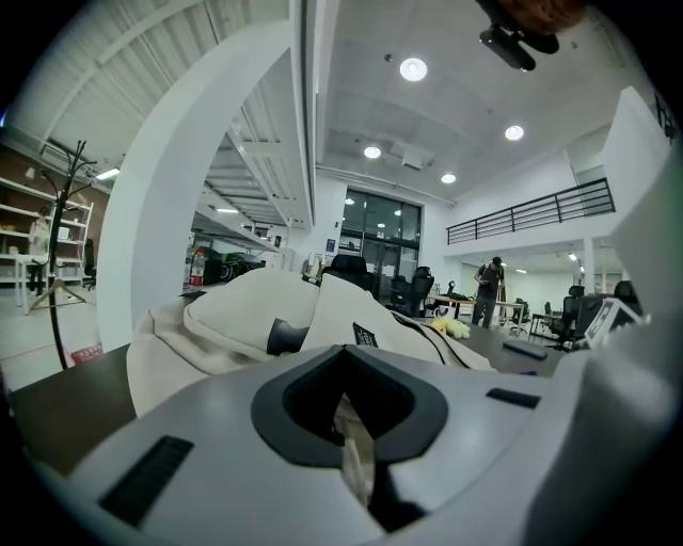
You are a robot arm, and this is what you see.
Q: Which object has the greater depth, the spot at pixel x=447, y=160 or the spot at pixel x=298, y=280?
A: the spot at pixel x=447, y=160
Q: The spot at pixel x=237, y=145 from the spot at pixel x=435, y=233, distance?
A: 23.1 feet
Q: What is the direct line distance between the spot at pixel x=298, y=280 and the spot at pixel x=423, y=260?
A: 21.5 feet
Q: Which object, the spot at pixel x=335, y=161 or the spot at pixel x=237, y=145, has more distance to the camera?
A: the spot at pixel x=335, y=161
